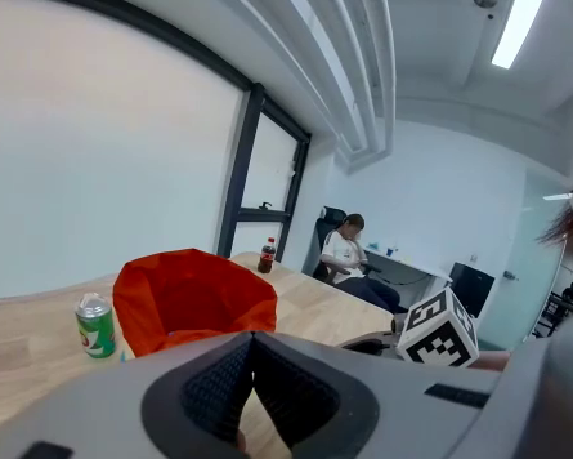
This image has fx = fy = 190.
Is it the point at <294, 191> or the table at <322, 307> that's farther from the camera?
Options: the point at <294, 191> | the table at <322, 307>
the point at <294, 191>
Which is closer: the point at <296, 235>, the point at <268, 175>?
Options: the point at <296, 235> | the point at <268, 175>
the point at <268, 175>
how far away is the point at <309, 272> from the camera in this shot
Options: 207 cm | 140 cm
207 cm
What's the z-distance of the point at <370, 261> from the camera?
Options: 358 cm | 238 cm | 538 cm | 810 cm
238 cm
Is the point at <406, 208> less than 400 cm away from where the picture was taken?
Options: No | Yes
Yes
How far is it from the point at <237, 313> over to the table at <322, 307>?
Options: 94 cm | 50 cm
50 cm
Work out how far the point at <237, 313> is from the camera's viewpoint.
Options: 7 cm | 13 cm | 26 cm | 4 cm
26 cm
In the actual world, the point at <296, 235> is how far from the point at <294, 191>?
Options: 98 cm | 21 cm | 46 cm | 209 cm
46 cm
